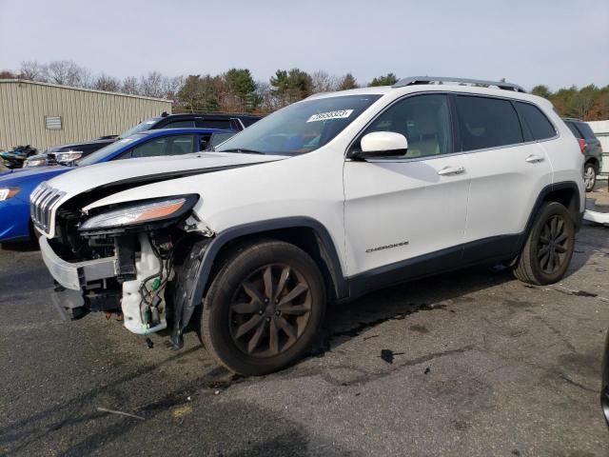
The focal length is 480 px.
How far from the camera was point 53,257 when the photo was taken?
9.17 feet

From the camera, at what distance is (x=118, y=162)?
126 inches

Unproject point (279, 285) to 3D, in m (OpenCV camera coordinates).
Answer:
(-0.15, 0.34, 2.89)

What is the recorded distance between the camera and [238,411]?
2.56 meters

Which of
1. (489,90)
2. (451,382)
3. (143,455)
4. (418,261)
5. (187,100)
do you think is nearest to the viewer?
(143,455)

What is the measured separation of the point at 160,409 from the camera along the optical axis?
2.58 m

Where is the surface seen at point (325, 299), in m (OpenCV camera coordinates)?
(0.14, 0.47, 3.13)

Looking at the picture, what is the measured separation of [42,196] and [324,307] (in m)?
1.92

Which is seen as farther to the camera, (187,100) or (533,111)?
(187,100)

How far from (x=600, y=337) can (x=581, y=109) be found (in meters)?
51.8

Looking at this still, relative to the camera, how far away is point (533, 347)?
3303mm

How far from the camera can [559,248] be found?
4.65m

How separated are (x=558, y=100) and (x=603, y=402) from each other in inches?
2205

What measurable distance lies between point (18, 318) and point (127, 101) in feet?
79.2

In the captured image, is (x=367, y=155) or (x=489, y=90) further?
(x=489, y=90)

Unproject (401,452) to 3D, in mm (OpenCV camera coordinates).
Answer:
(453, 1051, 2232)

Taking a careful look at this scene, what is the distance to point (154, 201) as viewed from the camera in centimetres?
255

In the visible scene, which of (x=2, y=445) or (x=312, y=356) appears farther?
(x=312, y=356)

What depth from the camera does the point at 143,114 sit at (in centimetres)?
2611

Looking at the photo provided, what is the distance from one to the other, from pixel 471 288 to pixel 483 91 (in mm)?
1823

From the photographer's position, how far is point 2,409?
2.59 meters

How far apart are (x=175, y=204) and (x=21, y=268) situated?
3799mm

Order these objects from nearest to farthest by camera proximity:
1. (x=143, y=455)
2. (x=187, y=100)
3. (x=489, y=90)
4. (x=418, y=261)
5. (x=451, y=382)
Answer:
1. (x=143, y=455)
2. (x=451, y=382)
3. (x=418, y=261)
4. (x=489, y=90)
5. (x=187, y=100)
